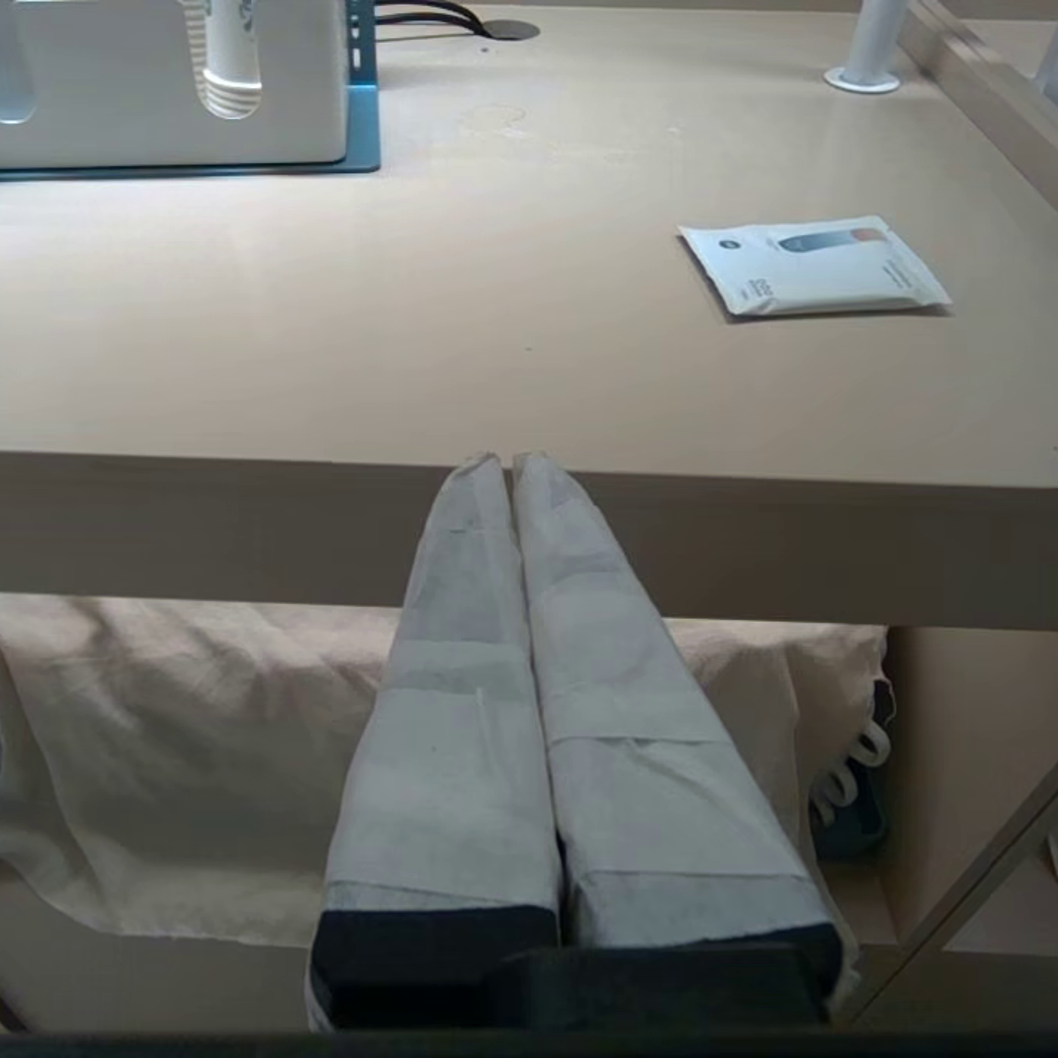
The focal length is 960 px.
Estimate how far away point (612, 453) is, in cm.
42.2
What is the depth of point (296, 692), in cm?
74.5
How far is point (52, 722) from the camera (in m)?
0.755
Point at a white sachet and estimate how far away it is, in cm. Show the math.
Position in the image: (833, 266)
Edges: (706, 270), (920, 261)
Apparent span = √((920 − 706)² + (270 − 261)²) = 214 px
Real span ≈ 12.0 cm
Distance = focal length × real span / apparent span = 960 × 12.0 / 214 = 53.8 cm
